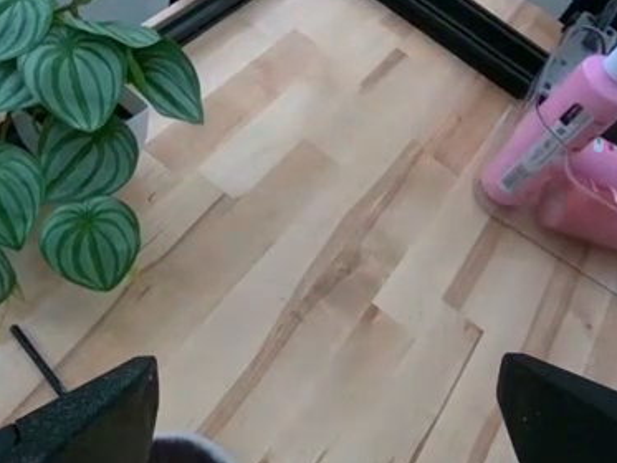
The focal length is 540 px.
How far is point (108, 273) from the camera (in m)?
0.32
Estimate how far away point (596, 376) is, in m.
0.44
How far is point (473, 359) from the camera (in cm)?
41.7
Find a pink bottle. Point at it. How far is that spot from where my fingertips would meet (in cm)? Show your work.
Where the fingertips would meet: at (330, 376), depth ≈ 11.0 cm
Pink bottle: at (594, 96), depth ≈ 38.1 cm
Ahead = object depth - fingertip depth = 38.1 - 11.0 = 27.1 cm
Right of the fingertips ≈ 21.5 cm
Down from the fingertips ≈ -15.3 cm
Total distance = √(ahead² + right² + down²) = √(27.1² + 21.5² + (-15.3)²) = 37.8 cm
